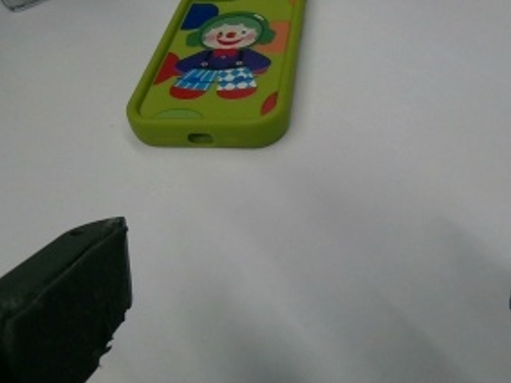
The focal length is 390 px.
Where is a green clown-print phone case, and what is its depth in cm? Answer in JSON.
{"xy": [210, 100], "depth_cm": 18.1}
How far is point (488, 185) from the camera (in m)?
0.153
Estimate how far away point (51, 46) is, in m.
0.246
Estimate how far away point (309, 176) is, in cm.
16.4
